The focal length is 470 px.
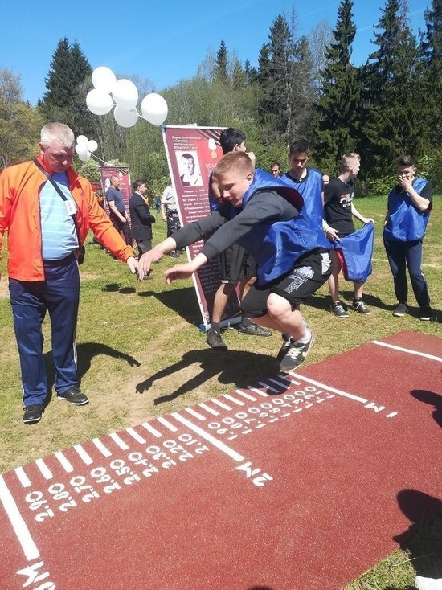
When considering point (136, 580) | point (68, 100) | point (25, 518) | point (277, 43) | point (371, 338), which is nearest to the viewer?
point (136, 580)

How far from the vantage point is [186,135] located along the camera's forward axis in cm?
644

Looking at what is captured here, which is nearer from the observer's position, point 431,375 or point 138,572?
point 138,572

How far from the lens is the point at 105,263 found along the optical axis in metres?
13.2

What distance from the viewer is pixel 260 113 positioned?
5356 cm

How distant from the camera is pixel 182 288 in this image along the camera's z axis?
948 cm

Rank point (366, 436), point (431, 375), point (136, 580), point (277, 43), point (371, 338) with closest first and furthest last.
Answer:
point (136, 580)
point (366, 436)
point (431, 375)
point (371, 338)
point (277, 43)

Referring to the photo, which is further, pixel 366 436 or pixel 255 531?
pixel 366 436

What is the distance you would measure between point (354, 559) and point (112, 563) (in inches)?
49.1

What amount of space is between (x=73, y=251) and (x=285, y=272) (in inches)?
74.5

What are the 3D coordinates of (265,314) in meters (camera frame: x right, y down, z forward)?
(0.39, 0.17, 4.12)

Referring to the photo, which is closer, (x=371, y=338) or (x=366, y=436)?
(x=366, y=436)

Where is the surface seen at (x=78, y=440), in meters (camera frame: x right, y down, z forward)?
(-1.15, 1.17, 3.79)

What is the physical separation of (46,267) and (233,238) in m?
1.73

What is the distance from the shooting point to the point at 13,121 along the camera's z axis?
163 feet

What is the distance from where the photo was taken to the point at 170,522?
273 centimetres

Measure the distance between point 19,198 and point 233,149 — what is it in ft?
9.68

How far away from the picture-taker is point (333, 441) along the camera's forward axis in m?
3.54

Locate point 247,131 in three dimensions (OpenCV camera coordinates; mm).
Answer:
(2676, -16257, 46594)

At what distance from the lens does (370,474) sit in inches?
122

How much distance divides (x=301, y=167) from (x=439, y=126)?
3916 cm

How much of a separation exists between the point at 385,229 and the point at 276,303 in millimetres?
3691

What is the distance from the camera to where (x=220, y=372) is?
201 inches
